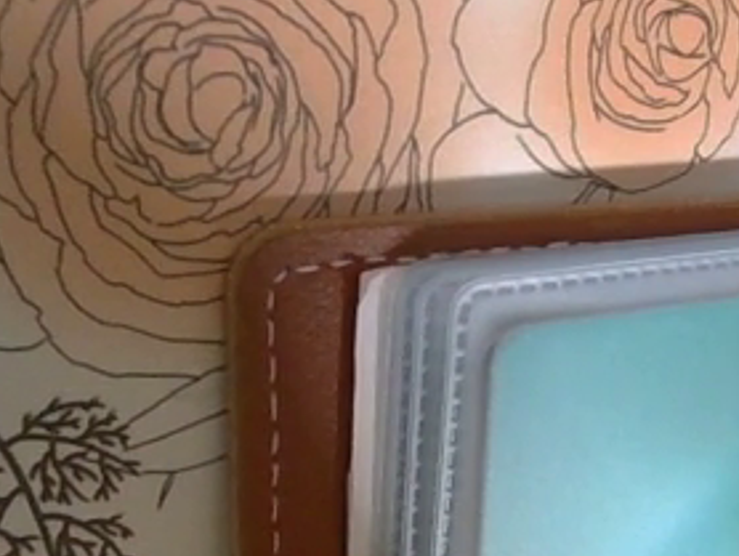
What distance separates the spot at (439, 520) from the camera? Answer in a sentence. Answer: From the lens, the spot at (439, 520) is about 9 centimeters away.
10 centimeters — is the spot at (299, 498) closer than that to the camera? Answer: yes
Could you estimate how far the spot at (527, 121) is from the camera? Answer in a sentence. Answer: The camera is separated from the spot at (527, 121) by 9 centimeters.
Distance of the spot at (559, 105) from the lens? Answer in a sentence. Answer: Along the camera's viewing axis, the spot at (559, 105) is 9 centimeters out.
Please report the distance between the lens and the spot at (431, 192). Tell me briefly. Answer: The scene depth at the spot at (431, 192) is 9 centimeters.
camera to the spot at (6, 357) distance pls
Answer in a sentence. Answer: The camera is separated from the spot at (6, 357) by 7 centimeters.
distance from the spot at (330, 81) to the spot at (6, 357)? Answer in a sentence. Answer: Measured point to point, the spot at (330, 81) and the spot at (6, 357) are 3 centimeters apart.
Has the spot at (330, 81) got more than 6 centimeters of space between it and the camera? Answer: yes
